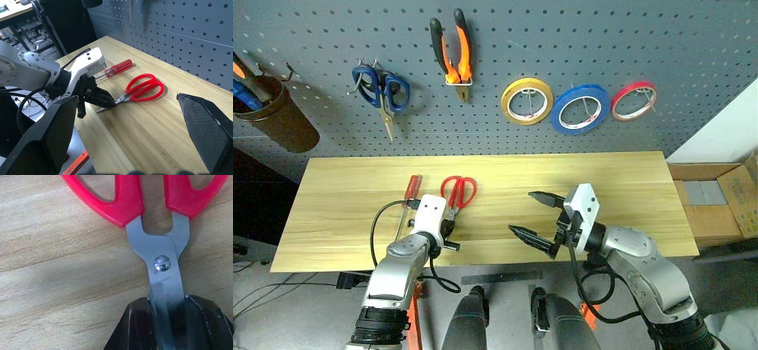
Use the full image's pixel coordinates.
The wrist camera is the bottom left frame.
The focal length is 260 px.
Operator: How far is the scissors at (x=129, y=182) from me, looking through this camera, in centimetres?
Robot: It's about 11.7 centimetres away.
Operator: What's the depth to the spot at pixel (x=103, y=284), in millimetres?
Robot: It's roughly 114 millimetres from the lens.
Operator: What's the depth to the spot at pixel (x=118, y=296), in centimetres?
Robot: The camera is 11.2 centimetres from the spot at pixel (x=118, y=296).
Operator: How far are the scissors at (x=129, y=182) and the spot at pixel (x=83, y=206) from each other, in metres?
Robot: It's about 0.023 metres.
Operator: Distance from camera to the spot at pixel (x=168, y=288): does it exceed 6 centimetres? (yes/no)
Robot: yes
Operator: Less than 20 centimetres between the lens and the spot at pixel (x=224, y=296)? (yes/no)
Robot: yes
